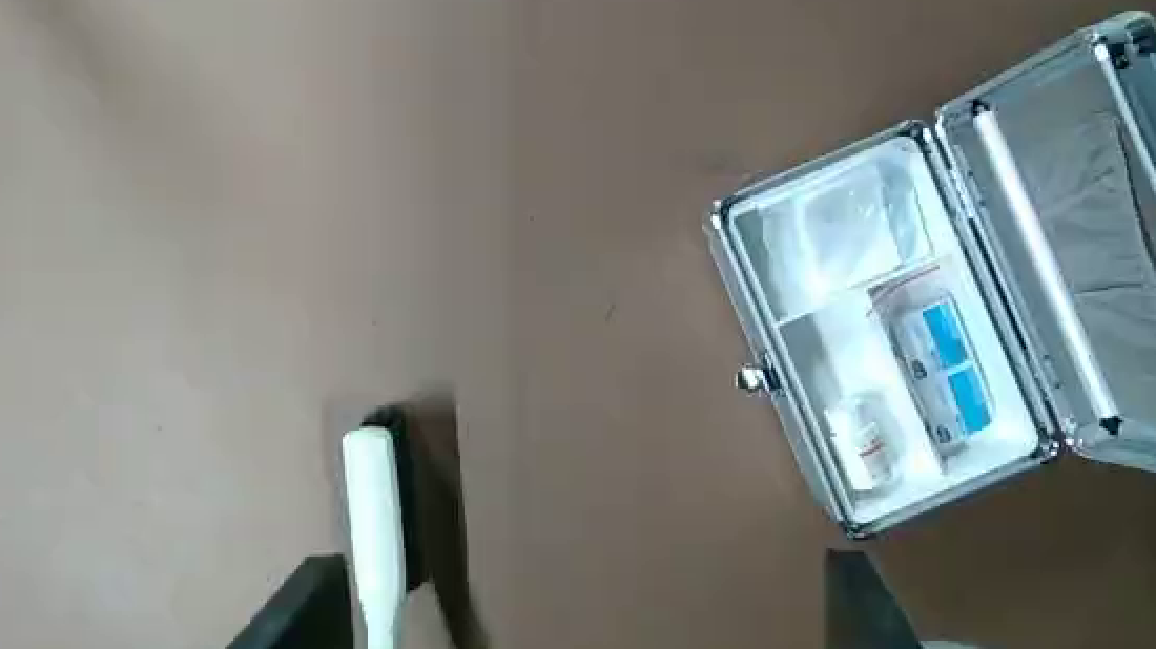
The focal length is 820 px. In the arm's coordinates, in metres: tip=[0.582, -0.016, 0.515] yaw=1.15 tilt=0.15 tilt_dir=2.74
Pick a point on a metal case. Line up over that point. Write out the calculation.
Metal case: pixel (1064, 202)
Spot straight below the gripper: (634, 365)
Gap right in the picture ~ 0.267 m
Gap up in the picture ~ 0.110 m
Picture right, in the arm's axes = (cos(yaw), sin(yaw)) = (cos(1.15), sin(1.15)) = (0.408, 0.913)
Picture up, in the arm's axes = (-sin(yaw), cos(yaw)) = (-0.913, 0.408)
Move = gap right * picture right + gap up * picture up = 0.267 * (0.408, 0.913) + 0.110 * (-0.913, 0.408) = (0.009, 0.289) m
Goal = tip + move = (0.582, -0.016) + (0.009, 0.289) = (0.591, 0.273) m
Length of the move = sqrt(0.009**2 + 0.289**2) = 0.289 m
Lined up before moving (within 0.02 m)? 0.289 >= 0.02, so no
